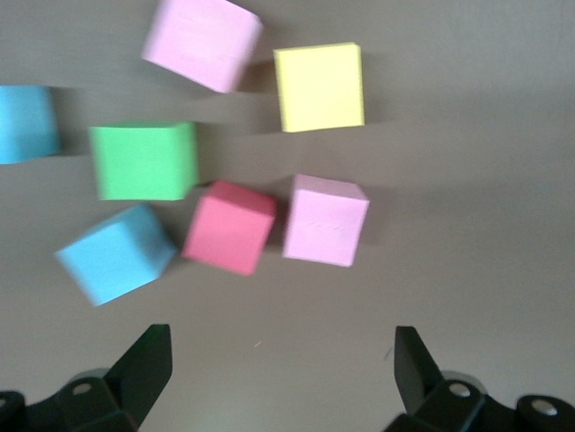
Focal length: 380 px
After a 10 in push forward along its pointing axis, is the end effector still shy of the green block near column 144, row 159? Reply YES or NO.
NO

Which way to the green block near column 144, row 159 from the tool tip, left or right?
left

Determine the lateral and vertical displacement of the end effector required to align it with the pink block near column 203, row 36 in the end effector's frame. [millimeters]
left 66 mm, up 174 mm

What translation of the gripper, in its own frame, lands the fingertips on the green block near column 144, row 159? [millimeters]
left 119 mm, up 85 mm, forward 147 mm

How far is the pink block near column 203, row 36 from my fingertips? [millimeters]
228 mm

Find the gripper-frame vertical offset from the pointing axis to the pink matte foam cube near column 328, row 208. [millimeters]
up 44 mm

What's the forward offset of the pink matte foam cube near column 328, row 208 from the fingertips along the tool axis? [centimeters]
16 cm

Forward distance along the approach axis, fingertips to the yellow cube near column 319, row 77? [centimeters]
14 cm

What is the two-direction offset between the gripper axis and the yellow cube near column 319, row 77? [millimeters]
right 20 mm, up 147 mm

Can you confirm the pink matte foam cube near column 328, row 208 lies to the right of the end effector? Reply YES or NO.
YES

